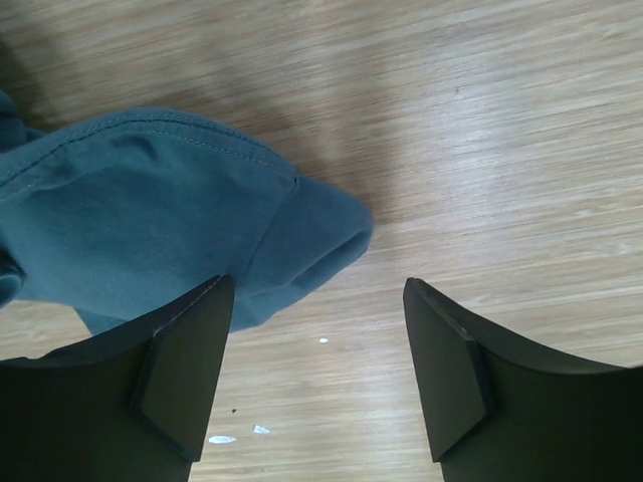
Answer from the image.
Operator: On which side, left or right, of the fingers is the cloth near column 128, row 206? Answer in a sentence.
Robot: The cloth near column 128, row 206 is positioned to the gripper's left.
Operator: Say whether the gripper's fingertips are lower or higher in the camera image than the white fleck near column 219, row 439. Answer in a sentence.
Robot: The gripper's fingertips are higher in the camera image.
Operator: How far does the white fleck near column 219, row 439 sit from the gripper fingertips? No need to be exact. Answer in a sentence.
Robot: The distance separating the white fleck near column 219, row 439 from the fingertips is 0.16 m.
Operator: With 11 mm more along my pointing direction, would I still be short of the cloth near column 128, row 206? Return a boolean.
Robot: True
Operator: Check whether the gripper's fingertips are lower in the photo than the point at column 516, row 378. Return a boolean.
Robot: False.
